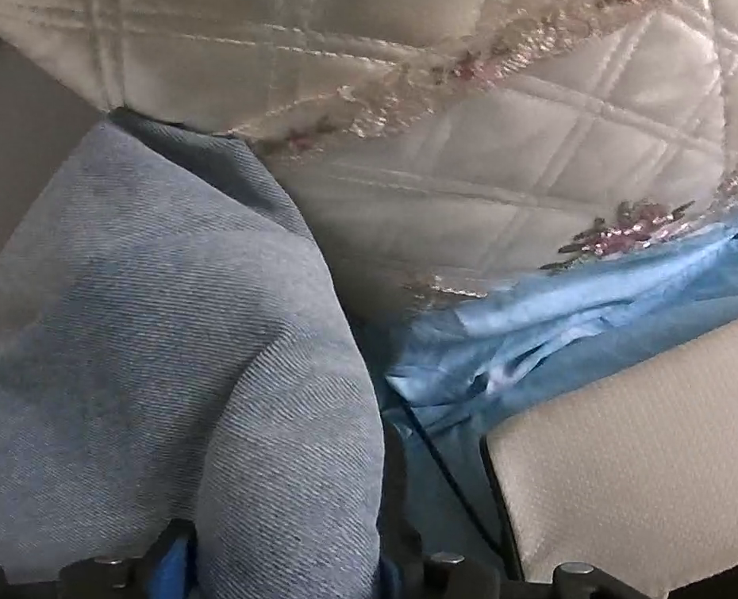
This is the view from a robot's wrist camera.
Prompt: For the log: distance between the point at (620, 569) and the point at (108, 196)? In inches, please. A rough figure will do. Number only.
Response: 8

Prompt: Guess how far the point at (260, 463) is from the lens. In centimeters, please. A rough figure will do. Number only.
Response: 11

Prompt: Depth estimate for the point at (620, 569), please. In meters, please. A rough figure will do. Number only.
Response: 0.17

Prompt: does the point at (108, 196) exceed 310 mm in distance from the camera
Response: No

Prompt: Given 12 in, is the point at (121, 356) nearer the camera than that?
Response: Yes

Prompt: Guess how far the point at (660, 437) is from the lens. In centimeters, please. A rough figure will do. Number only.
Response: 19

